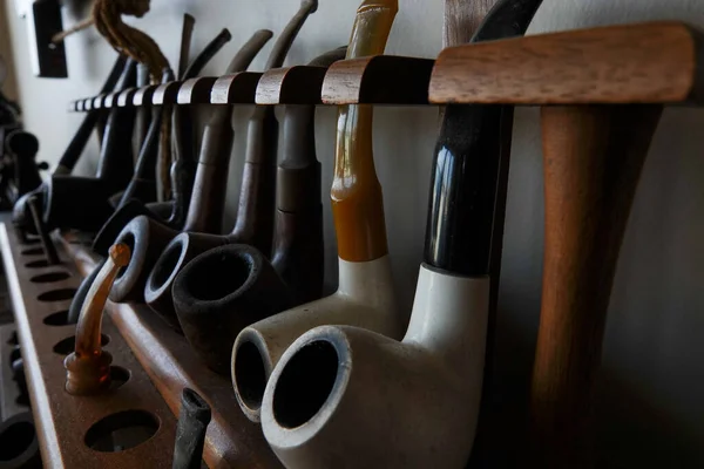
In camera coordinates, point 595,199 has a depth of 18.9 cm.
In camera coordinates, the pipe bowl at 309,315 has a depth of 25.4 cm.
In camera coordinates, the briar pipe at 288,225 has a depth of 29.9 cm.
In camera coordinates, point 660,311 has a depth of 23.8 cm.
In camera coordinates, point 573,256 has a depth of 19.4 cm.
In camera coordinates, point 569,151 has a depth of 18.7 cm.
